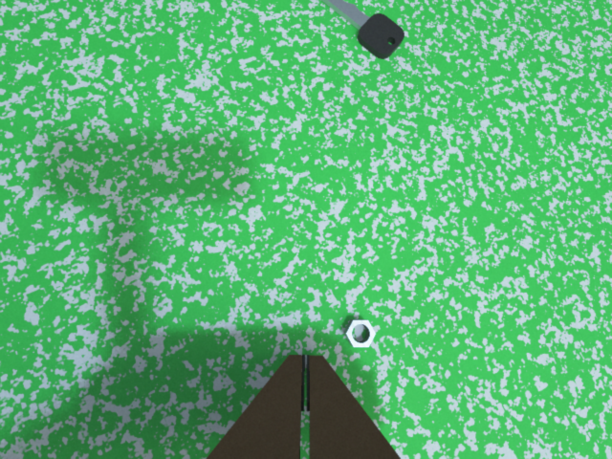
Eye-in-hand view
Say the depth of the key near <371, 29>. A rough figure will do. Don't use digits.
=> Sixteen centimetres.
What is the direct line distance between the key near <371, 29> and the nut near <367, 338>? A rough figure will do. Don't use digits.
=> Fourteen centimetres.
Distance, the point at <540, 300> to the point at <191, 219>? A rough figure will do. Don't use digits.
=> Fifteen centimetres.
Checking: how far is the nut near <367, 338> from my camera right now? A rough figure will do. Don't use digits.
=> Thirteen centimetres.
Which object has the greater depth, the point at <398, 327> or the point at <587, 118>?
=> The point at <587, 118>.
